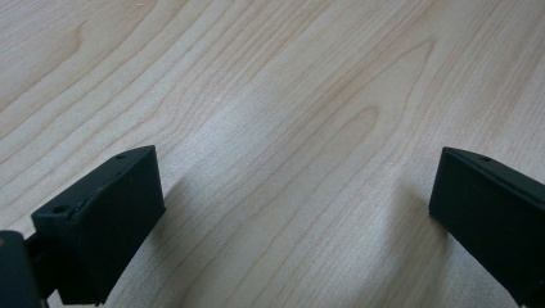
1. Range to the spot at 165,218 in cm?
9.4 cm
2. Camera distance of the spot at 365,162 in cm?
10.2 cm
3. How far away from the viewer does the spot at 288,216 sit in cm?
9.4 cm
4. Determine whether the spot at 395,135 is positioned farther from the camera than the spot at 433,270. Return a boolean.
true
